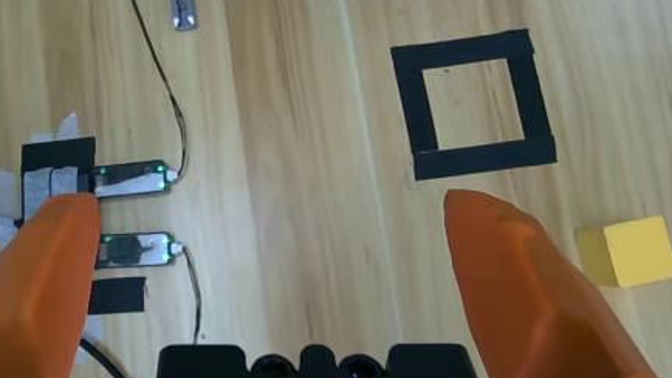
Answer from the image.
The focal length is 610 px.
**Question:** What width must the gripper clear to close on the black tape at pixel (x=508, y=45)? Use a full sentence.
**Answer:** The real-world width of the black tape at pixel (x=508, y=45) is close to 10.1 centimetres.

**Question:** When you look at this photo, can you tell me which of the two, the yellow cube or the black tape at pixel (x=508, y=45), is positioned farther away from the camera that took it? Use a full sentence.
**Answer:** Between the yellow cube and the black tape at pixel (x=508, y=45), the more distant from the lens is the black tape.

